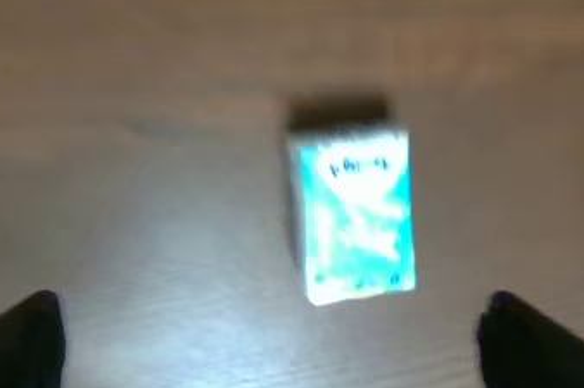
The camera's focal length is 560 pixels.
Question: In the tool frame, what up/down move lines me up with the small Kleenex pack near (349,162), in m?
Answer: down: 0.050 meters

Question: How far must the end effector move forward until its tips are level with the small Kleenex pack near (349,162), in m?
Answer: 0.143 meters

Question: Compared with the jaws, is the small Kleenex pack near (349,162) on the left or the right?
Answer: right

